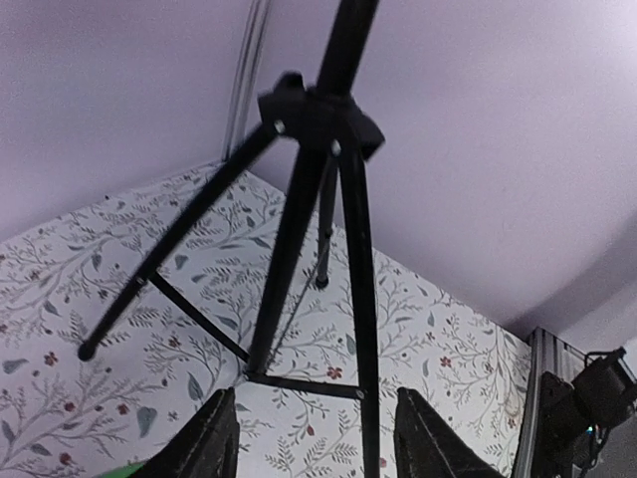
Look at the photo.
What's nearer the camera in this picture, the spot at pixel x=393, y=73 or the spot at pixel x=245, y=427? Use a full sentence.
Answer:
Of the spot at pixel x=393, y=73 and the spot at pixel x=245, y=427, the lower depth value goes to the spot at pixel x=245, y=427.
What's nearer the camera in this picture, the spot at pixel x=190, y=111 or the spot at pixel x=529, y=204? Use a full sentence.
Answer:
Of the spot at pixel x=190, y=111 and the spot at pixel x=529, y=204, the lower depth value goes to the spot at pixel x=529, y=204.
What's nearer the camera in this picture, the spot at pixel x=546, y=347 or the spot at pixel x=525, y=461? Use a full sentence.
Answer:
Of the spot at pixel x=546, y=347 and the spot at pixel x=525, y=461, the lower depth value goes to the spot at pixel x=525, y=461.
